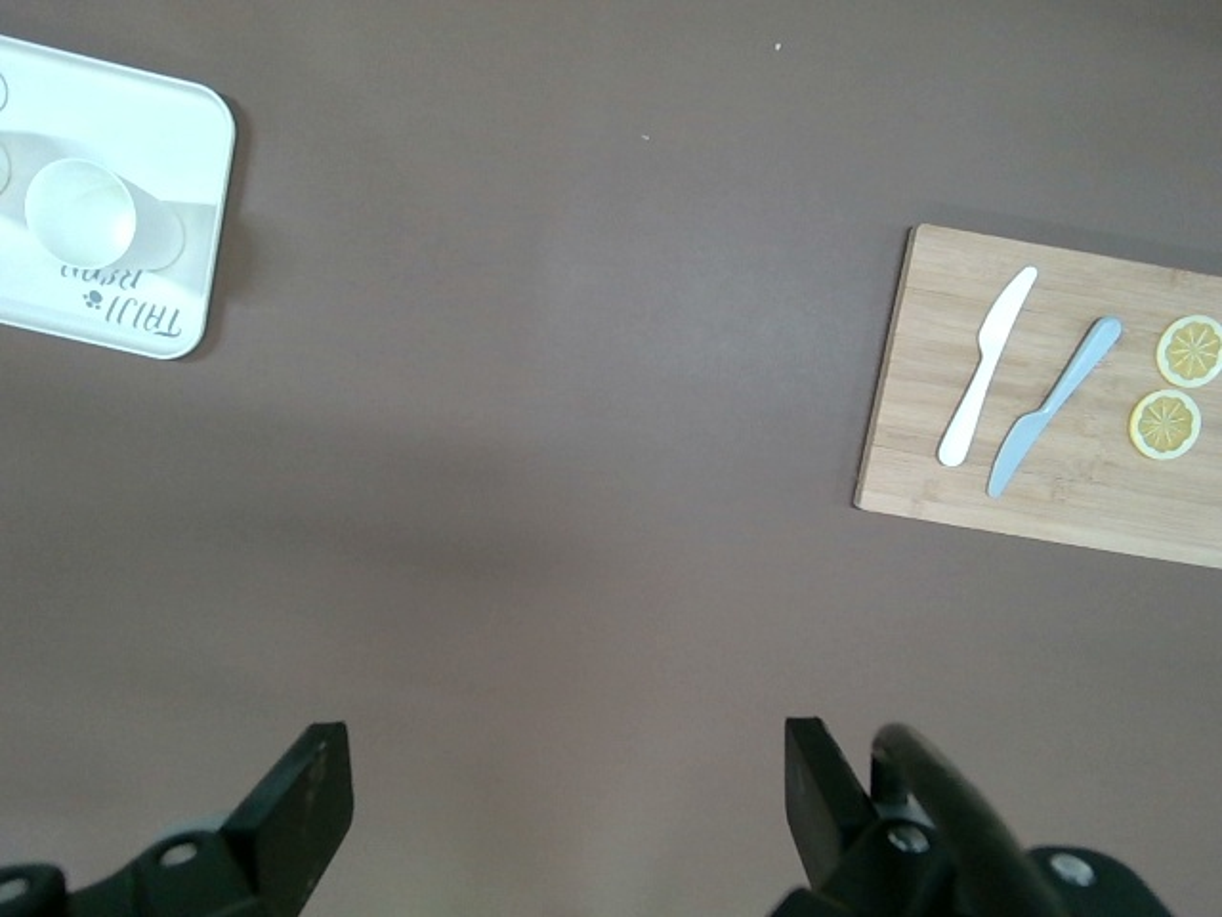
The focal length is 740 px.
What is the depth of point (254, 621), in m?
0.65
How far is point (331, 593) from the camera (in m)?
0.64
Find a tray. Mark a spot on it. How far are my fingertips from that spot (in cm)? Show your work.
Where the fingertips would meet: pixel (566, 730), depth: about 16.4 cm
Tray: pixel (155, 128), depth: about 59.1 cm
Ahead = object depth - fingertip depth = 59.1 - 16.4 = 42.7 cm
Right of the fingertips: about -36.0 cm
Down from the fingertips: about -32.9 cm
Distance = sqrt(ahead^2 + right^2 + down^2) = sqrt(42.7^2 + (-36.0)^2 + (-32.9)^2) = 64.8 cm
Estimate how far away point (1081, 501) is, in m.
0.62
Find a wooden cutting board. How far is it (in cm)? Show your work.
Location: (1083, 488)
Edge pixels: (1037, 537), (1085, 254)
Span in the image = sqrt((1085 - 1037)^2 + (537 - 254)^2) = 287 px
True span: about 23.7 cm
Distance from the camera = focal length * true span / span in the image = 740 * 23.7 / 287 = 61.1 cm
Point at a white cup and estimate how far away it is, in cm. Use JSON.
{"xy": [90, 218], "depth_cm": 59.0}
